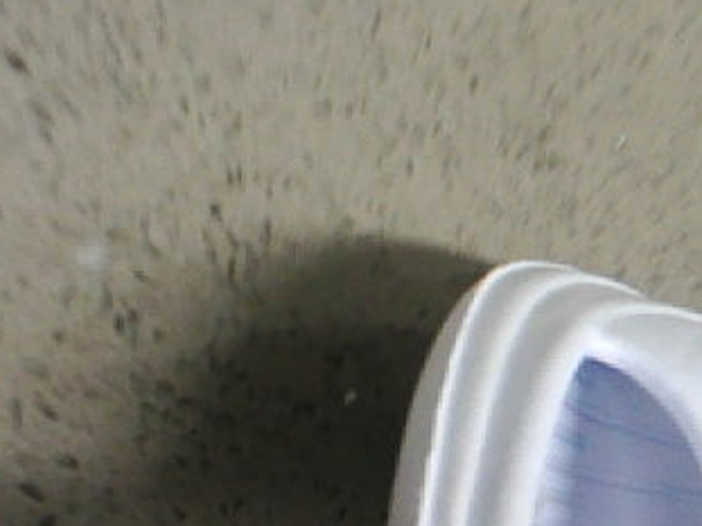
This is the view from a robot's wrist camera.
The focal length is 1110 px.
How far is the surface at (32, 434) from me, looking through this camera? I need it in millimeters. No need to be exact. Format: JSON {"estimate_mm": 139}
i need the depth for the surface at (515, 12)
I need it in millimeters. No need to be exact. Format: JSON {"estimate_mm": 216}
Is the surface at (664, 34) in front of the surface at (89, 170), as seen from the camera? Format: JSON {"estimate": false}
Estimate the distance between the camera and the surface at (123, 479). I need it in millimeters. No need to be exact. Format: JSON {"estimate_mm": 146}
